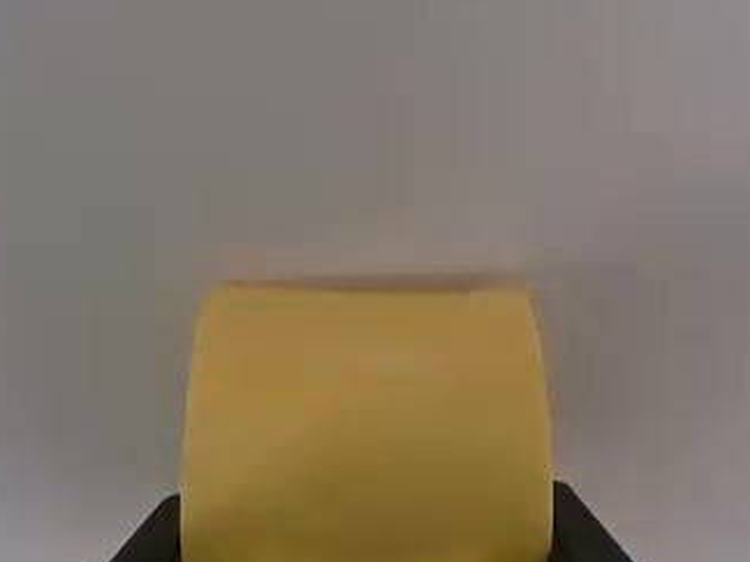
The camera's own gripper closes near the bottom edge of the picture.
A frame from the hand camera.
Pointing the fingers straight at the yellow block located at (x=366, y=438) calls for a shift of 0.00 m right and 0.02 m up.
